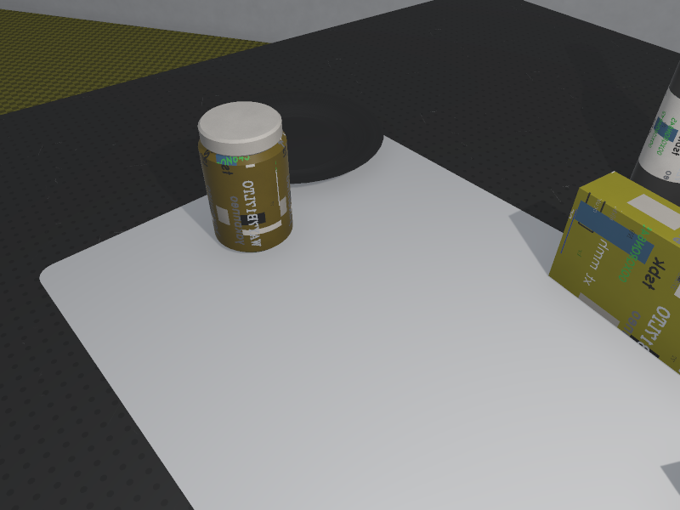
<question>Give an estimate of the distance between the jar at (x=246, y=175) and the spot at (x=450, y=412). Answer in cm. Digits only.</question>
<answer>23.6</answer>
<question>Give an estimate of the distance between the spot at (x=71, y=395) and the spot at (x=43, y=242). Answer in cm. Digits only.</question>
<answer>18.6</answer>
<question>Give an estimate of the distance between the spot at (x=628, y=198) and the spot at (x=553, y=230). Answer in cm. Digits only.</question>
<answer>12.2</answer>
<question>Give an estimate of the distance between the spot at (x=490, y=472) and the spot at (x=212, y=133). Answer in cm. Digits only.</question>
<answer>31.4</answer>
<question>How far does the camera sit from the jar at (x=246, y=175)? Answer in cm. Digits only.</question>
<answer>44.2</answer>
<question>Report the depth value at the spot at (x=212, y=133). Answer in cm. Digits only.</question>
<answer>43.3</answer>
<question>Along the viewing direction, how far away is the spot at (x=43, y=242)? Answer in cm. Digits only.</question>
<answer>51.5</answer>
